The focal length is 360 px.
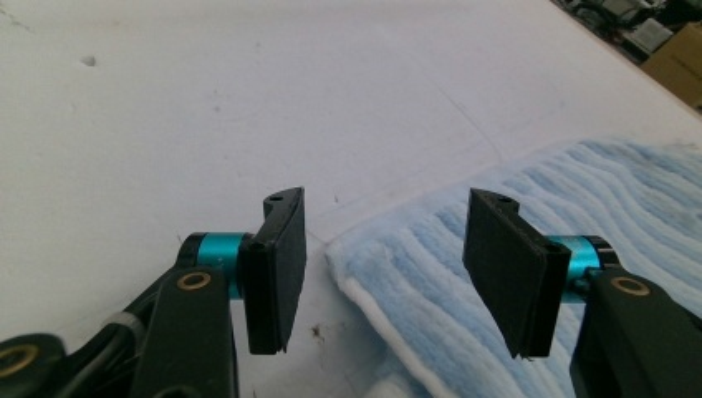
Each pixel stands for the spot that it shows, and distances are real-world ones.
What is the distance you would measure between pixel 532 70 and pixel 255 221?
0.295 m

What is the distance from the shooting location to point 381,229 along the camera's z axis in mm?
158

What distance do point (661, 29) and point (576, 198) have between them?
11.143 feet

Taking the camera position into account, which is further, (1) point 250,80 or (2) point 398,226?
(1) point 250,80

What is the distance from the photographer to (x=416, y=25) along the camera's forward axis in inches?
11.65

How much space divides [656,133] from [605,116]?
6.2 cm

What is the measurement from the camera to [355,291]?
5.32 inches

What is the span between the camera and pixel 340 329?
0.420 ft

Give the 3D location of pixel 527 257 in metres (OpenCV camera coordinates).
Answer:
(0.036, 0.012, 0.074)

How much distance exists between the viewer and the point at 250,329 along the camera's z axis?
2.83 inches

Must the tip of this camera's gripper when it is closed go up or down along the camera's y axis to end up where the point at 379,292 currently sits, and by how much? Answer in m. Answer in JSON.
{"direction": "down", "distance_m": 0.029}

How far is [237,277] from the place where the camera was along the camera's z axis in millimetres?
75

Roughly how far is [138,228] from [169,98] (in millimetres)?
70

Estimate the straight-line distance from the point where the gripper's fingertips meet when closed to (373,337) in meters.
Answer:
0.046

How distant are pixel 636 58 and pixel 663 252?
10.966ft

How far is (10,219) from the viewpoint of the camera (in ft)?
0.376

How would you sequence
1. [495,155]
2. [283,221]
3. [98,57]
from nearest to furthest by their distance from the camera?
1. [283,221]
2. [98,57]
3. [495,155]

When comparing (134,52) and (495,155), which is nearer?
(134,52)

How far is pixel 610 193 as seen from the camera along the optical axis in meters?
0.234

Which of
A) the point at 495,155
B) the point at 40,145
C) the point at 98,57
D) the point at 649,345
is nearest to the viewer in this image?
the point at 649,345

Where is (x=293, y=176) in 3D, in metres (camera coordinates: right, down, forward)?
(-0.026, -0.010, 0.162)

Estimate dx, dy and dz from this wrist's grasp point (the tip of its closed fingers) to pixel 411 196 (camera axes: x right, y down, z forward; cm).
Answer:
(2.0, -0.9, 6.5)

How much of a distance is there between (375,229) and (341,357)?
0.055 meters

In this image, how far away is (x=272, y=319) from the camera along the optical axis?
71 mm

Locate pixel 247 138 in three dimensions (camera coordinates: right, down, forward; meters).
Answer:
(-0.048, -0.028, 0.166)

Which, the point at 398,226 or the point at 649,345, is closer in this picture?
the point at 649,345

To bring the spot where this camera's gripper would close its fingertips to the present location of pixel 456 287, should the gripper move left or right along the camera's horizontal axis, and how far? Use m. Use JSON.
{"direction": "right", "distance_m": 0.033}
